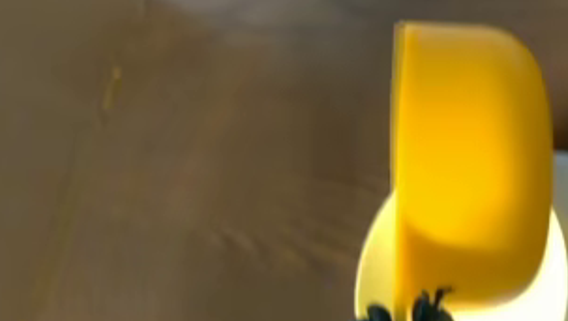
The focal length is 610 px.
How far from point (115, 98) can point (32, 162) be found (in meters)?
0.144

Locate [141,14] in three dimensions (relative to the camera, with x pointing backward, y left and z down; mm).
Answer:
(-996, 217, -230)

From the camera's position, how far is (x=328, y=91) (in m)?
0.526

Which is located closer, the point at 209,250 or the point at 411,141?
the point at 411,141

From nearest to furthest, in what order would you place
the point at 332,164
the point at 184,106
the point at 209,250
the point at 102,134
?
the point at 332,164, the point at 209,250, the point at 184,106, the point at 102,134

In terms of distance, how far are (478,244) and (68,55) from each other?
932 millimetres

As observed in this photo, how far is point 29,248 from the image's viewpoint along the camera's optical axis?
0.932 metres

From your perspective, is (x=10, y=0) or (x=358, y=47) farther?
(x=10, y=0)

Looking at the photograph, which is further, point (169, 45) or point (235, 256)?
point (169, 45)

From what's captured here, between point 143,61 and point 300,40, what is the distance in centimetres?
39.4

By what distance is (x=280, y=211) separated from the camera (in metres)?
0.529

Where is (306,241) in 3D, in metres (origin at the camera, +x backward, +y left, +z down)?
(-0.488, -0.020, 0.064)

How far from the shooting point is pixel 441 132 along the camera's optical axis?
0.106 meters

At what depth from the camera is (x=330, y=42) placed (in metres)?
0.547

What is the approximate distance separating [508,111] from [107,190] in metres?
0.812

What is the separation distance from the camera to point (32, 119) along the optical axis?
0.928 meters

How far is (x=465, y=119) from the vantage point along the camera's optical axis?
0.107 m

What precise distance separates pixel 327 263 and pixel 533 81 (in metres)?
0.359

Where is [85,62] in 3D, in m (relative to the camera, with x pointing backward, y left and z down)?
(-0.966, 0.291, -0.147)

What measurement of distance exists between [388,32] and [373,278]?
24.0cm

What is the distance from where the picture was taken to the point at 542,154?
10.7cm

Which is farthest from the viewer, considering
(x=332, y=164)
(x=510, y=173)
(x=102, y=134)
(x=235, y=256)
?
(x=102, y=134)

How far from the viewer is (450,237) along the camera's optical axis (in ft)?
0.338
